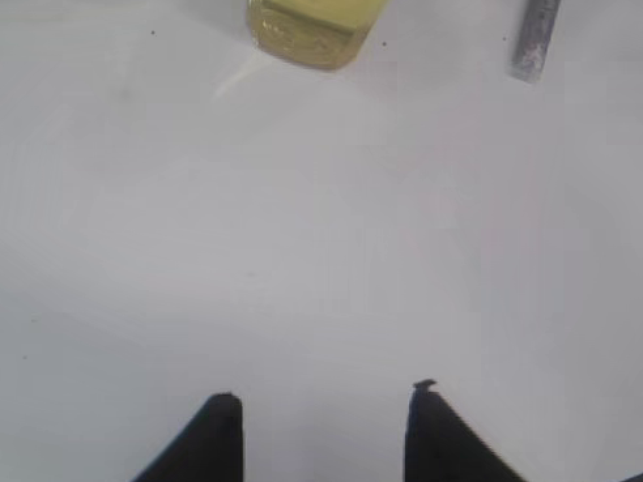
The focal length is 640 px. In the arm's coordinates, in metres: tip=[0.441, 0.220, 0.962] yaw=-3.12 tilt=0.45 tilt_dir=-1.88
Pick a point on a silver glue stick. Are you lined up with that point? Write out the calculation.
Silver glue stick: pixel (535, 29)
Where the gripper would land: (258, 356)
Gap right in the image: about 0.144 m
Gap up in the image: about 0.171 m
Image right, in the arm's axes = (cos(yaw), sin(yaw)) = (cos(-3.12), sin(-3.12)) = (-1.000, -0.022)
Image up, in the arm's axes = (-sin(yaw), cos(yaw)) = (0.022, -1.000)
Move = gap right * image right + gap up * image up = 0.144 * (-1.000, -0.022) + 0.171 * (0.022, -1.000) = (-0.140, -0.174) m
Goal = tip + move = (0.441, 0.220) + (-0.140, -0.174) = (0.301, 0.046) m
Length of the move = sqrt((-0.140)^2 + (-0.174)^2) = 0.223 m
Lined up (within 0.02 m)? 0.223 >= 0.02, so no
